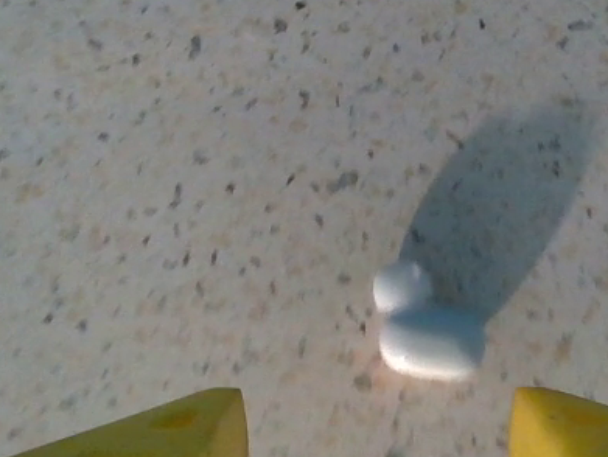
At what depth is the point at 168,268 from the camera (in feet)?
0.470

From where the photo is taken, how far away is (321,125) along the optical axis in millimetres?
136

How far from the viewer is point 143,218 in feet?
0.474

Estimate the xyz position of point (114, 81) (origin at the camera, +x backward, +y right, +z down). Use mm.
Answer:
(-146, -44, -35)

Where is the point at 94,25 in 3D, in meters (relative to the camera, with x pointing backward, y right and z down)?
(-0.147, -0.049, -0.048)

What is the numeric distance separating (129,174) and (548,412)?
0.344ft

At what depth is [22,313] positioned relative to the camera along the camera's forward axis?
150 millimetres

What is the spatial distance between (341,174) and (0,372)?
9.2cm

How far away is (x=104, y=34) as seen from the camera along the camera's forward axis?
14.6cm

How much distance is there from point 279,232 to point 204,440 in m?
0.067

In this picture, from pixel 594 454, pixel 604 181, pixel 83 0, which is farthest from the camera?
pixel 83 0

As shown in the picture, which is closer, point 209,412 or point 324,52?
point 209,412

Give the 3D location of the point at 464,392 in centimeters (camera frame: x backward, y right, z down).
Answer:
(-13.0, 3.5, 3.5)

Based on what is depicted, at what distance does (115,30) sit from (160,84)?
1.7 cm

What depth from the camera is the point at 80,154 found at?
0.147 metres

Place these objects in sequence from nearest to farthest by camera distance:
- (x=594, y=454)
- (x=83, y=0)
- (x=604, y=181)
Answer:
(x=594, y=454) → (x=604, y=181) → (x=83, y=0)

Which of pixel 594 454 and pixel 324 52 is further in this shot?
pixel 324 52

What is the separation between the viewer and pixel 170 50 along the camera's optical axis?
0.469 feet

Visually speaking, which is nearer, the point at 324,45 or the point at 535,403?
the point at 535,403

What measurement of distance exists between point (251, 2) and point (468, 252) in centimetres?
7.5

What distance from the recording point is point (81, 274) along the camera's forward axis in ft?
0.484

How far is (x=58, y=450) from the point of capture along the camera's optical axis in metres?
0.076
